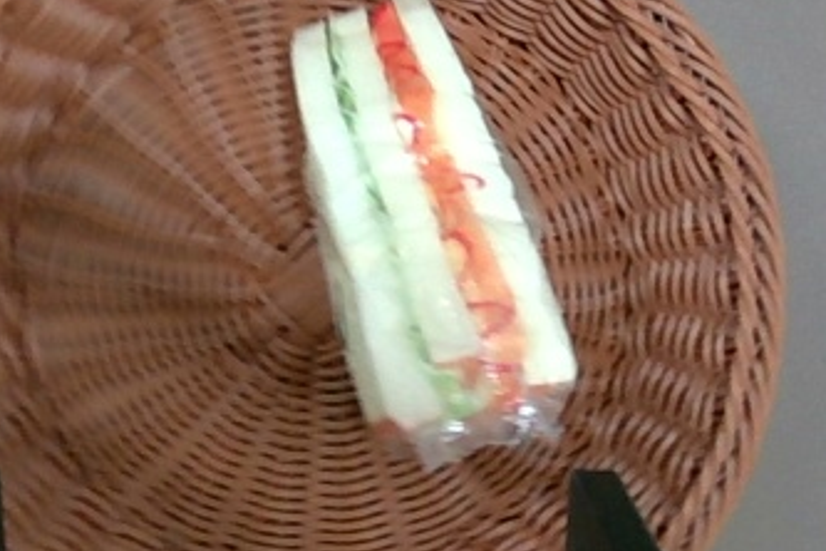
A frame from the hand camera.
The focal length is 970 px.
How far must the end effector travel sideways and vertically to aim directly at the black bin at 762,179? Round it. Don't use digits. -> Can't see any black bin
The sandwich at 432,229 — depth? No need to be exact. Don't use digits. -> Two hundred forty-seven millimetres
